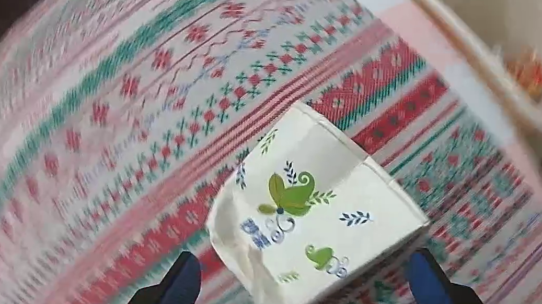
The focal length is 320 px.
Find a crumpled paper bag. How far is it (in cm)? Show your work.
Position in the image: (312, 214)
Endpoints: (239, 280), (370, 157)
Size in the image = sqrt((370 - 239)**2 + (280 - 157)**2) = 180 px
Real size ~ 7.6 cm
Distance from the camera = focal length * real size / size in the image = 320 * 7.6 / 180 = 13.5 cm
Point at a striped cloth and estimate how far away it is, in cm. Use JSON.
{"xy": [113, 120], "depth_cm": 18.4}
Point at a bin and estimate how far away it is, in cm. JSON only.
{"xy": [520, 2], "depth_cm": 29.4}
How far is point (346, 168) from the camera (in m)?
0.136
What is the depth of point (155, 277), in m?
0.166
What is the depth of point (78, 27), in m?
0.203
